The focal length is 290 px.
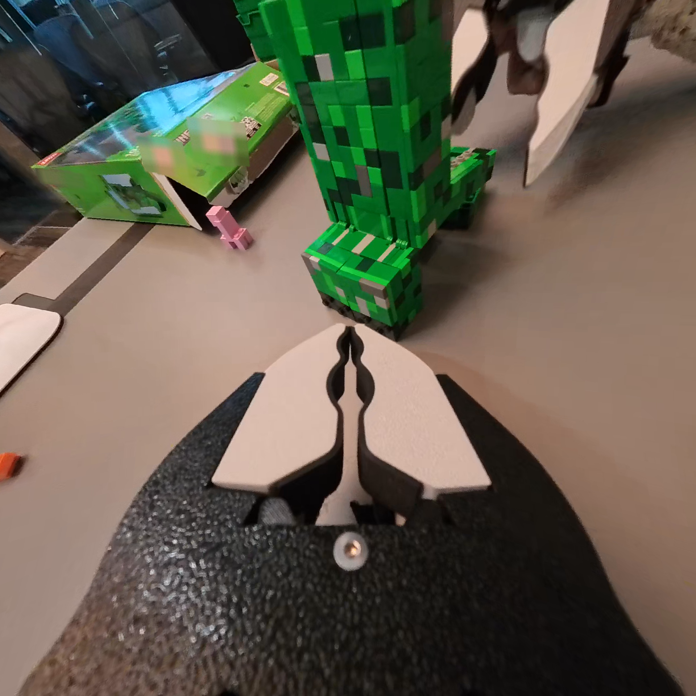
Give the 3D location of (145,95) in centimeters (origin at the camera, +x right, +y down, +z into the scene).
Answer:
(-31.8, -39.7, 45.8)

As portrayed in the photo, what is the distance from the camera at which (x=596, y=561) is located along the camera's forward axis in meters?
0.052

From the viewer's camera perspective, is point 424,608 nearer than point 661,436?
Yes

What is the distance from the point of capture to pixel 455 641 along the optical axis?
0.133 ft

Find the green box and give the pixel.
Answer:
[165, 150]

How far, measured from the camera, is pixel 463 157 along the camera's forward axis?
0.172 metres

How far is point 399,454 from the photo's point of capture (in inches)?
2.77

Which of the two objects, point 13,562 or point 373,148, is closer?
point 373,148

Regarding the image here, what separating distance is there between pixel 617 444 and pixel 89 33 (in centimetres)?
420.7

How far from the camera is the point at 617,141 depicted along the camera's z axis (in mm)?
231

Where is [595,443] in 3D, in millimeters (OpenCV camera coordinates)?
(111, 43, 132)

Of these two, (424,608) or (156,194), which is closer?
(424,608)

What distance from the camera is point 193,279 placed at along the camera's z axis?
28.8 cm

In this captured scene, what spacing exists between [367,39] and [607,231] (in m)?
0.188

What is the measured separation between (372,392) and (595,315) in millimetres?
152

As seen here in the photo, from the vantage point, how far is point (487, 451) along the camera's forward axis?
7.1cm

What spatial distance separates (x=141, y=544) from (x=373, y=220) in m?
0.162

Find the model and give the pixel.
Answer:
(376, 150)

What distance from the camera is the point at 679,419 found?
0.420ft
